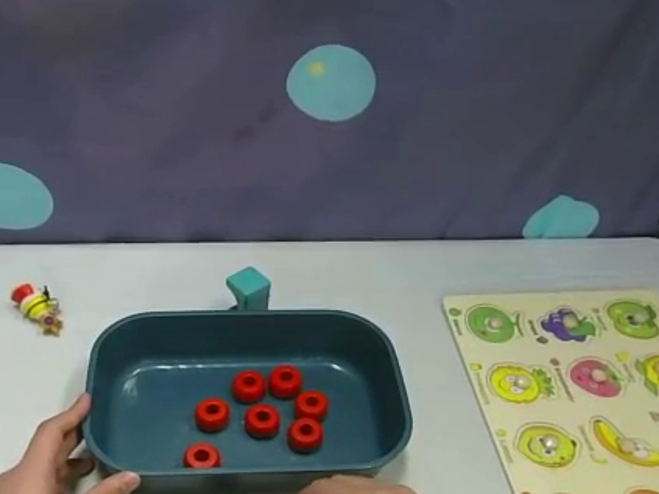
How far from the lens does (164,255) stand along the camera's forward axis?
759 millimetres

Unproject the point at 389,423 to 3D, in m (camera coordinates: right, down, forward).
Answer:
(0.049, 0.159, 0.590)

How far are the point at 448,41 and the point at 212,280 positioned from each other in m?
0.327

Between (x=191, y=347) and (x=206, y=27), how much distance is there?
28.5cm

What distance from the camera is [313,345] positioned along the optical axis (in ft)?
2.035

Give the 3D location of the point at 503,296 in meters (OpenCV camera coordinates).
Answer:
(0.170, 0.055, 0.740)

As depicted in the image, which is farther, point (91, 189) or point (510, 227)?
point (510, 227)

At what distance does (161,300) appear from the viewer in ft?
2.291

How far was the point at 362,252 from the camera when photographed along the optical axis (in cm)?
79.4

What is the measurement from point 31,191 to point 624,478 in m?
0.582

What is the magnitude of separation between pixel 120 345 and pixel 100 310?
0.347ft

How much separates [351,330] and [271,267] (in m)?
0.171

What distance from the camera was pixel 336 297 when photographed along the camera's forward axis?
726 mm

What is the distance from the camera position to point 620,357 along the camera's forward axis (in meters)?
0.691

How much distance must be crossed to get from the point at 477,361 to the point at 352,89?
0.948 ft

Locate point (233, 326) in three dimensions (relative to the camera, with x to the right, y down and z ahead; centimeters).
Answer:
(-8.1, 7.5, 60.9)

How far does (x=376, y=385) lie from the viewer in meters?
0.598

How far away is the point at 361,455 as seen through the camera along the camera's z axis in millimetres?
602

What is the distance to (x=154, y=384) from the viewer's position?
59.1cm
